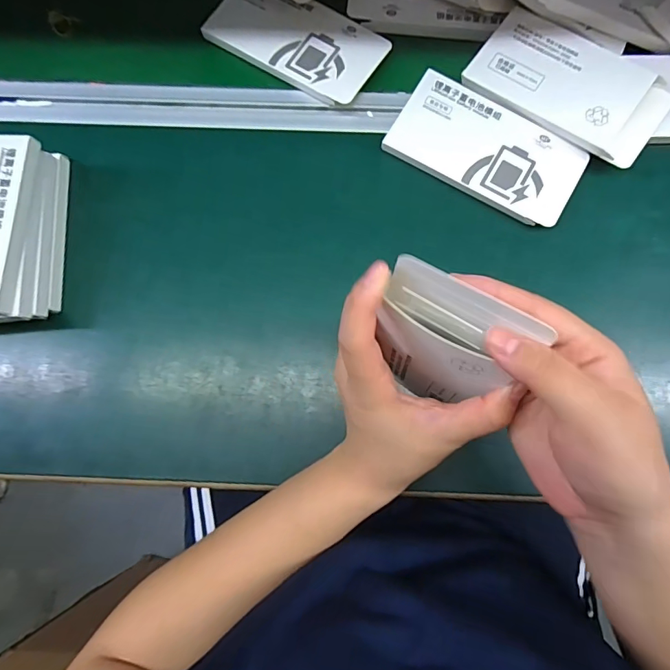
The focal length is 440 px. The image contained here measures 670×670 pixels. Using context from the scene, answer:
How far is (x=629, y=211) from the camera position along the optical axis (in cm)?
34.0

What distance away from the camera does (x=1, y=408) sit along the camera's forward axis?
36.4 cm

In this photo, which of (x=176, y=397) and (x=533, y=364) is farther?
(x=176, y=397)

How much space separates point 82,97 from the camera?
405mm

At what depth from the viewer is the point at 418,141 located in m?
0.355

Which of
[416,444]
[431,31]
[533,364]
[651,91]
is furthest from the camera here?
[431,31]

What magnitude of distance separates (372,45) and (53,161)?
0.287 m

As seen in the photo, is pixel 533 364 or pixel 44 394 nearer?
pixel 533 364

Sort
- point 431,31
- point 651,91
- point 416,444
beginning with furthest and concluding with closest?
point 431,31 → point 651,91 → point 416,444

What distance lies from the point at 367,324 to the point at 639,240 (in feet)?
0.914

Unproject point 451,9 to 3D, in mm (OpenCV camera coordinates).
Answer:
(106, -296, 376)

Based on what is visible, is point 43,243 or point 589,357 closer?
point 589,357

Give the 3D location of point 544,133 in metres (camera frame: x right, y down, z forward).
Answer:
(0.178, -0.170, 0.347)

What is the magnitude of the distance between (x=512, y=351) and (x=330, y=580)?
178 mm

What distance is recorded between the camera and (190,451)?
34.6cm

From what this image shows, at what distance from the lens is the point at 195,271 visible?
0.367 metres

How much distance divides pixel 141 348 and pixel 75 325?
61mm

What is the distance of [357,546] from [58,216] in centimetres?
34.9

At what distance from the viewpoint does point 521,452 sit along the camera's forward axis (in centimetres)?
23.5

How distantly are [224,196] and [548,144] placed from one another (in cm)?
27.5

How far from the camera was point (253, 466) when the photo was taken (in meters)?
0.340

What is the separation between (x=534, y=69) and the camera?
0.347m

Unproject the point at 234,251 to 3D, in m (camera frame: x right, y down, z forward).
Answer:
(-0.081, -0.069, 0.365)
